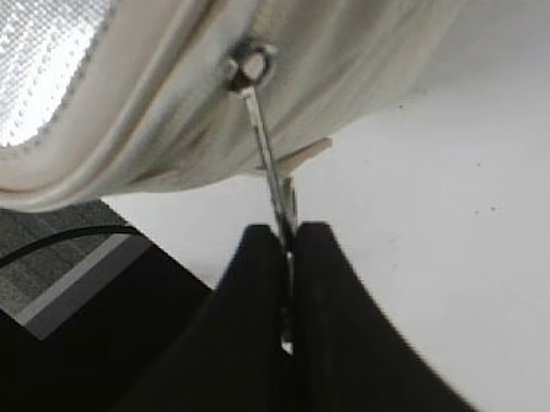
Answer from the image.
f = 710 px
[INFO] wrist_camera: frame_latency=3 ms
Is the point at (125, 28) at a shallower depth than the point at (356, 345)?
No.
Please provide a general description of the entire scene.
A dark two-fingered gripper is positioned around a thin metal tab attached to a cream-coloured, bag-like item with a shiny silver textured panel. The item rests over a white surface with a few small dark specks. At the lower left, a black cable and a grey textured area are visible beside a dark region.
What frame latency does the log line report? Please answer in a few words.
3 ms
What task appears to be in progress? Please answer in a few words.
Gripping or pulling a metal tab
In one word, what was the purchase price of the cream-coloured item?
Unknown
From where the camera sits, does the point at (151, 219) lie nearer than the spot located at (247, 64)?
No.
